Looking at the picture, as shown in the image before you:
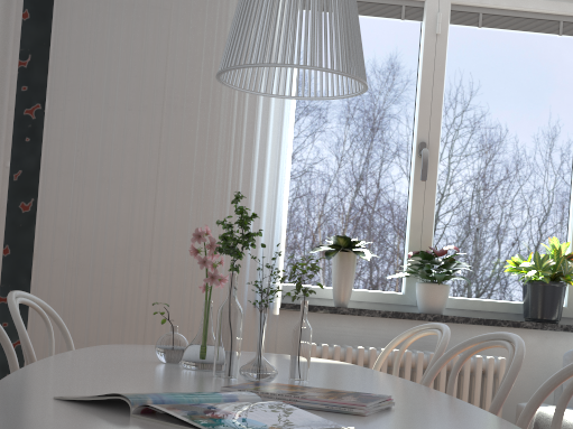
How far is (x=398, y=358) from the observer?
119 inches

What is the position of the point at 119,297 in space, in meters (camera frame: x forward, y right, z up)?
(4.10, -0.69, -0.34)

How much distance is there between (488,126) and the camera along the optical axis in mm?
4657

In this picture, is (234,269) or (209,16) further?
(209,16)

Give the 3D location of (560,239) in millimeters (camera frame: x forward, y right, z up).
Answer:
(4649, 1267, -117)

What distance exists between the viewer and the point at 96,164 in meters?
4.16

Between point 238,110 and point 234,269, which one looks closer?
point 234,269

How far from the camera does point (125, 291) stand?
13.5 ft

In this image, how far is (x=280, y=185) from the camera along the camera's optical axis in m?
4.21

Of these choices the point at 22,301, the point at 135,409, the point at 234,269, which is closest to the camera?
the point at 135,409

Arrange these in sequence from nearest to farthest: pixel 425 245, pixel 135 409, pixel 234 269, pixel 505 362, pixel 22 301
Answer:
pixel 135 409
pixel 234 269
pixel 22 301
pixel 505 362
pixel 425 245

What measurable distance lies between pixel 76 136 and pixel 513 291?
6.85ft

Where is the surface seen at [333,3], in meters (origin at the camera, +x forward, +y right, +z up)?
(1.85, 0.09, 0.38)

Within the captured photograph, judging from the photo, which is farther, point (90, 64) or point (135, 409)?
point (90, 64)

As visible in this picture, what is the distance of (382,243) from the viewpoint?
15.0ft

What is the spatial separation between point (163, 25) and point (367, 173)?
44.8 inches

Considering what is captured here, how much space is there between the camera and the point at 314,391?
5.94ft

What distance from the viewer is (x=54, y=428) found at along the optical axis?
4.10ft

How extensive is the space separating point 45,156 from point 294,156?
3.68 ft

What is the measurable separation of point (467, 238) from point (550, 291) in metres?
0.47

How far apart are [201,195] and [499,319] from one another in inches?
54.7

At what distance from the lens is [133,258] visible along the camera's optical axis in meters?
4.11

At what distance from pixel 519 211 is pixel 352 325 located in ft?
3.29
